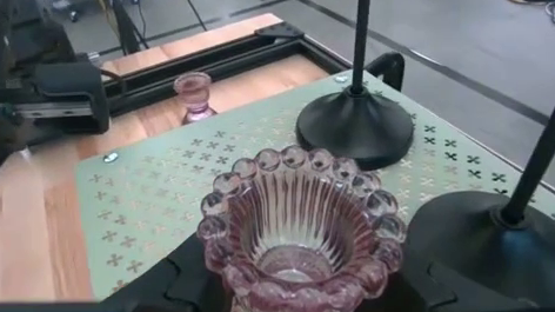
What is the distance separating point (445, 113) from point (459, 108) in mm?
76

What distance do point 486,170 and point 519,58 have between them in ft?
7.632

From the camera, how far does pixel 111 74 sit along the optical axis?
54.7cm

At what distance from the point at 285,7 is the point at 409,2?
0.892 metres

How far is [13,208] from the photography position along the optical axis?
391 mm

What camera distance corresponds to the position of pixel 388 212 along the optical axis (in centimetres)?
8.0

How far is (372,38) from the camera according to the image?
243.3cm

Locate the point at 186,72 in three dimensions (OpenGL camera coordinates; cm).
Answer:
(-14.1, 12.8, -58.3)

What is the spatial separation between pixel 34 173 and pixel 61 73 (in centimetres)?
26.6

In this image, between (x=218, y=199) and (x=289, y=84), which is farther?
(x=289, y=84)

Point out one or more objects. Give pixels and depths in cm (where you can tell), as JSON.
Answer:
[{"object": "black discs", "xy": [355, 125], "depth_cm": 21.3}, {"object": "pink glass candle holder", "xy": [302, 246]}]

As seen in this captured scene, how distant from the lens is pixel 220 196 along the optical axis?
0.084m

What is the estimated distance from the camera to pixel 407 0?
9.311 feet

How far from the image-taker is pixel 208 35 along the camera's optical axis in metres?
0.674

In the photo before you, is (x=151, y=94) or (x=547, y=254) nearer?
(x=547, y=254)

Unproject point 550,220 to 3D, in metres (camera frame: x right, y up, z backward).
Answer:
(0.115, -0.027, -0.167)

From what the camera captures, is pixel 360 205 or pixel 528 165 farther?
pixel 528 165

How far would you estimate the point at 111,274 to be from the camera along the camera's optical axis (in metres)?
0.169
